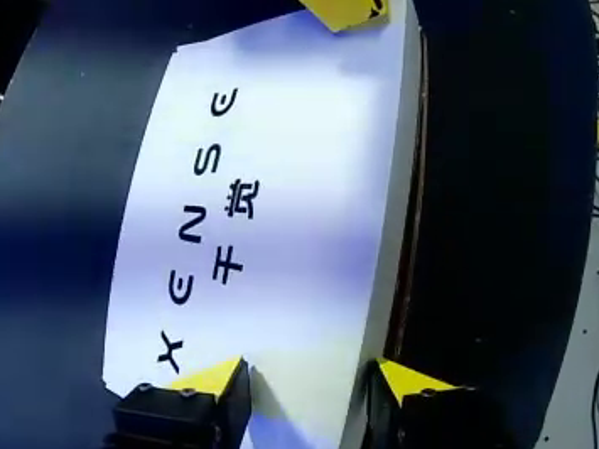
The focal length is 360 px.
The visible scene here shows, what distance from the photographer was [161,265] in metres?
0.14

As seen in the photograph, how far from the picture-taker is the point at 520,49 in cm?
15.3

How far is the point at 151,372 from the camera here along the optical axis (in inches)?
5.19

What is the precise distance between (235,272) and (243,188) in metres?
0.03

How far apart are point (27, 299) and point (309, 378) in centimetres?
31.4

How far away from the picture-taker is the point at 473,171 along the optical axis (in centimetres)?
15.5

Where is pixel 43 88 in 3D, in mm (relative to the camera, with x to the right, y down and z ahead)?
(-308, -164, 323)

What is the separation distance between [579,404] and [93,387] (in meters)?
0.95

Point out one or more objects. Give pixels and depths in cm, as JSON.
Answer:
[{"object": "box", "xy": [275, 208], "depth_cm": 11.6}]

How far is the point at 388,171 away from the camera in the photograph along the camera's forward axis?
100 mm

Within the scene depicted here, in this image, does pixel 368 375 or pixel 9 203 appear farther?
pixel 9 203

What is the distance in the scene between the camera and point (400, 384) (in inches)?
3.41

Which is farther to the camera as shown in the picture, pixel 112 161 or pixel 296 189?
pixel 112 161

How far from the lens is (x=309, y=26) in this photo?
140mm

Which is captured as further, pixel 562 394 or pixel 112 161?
pixel 562 394

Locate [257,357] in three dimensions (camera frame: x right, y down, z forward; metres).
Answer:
(-0.014, 0.043, 0.109)

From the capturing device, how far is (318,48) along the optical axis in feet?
0.44

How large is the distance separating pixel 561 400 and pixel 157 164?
0.93 meters
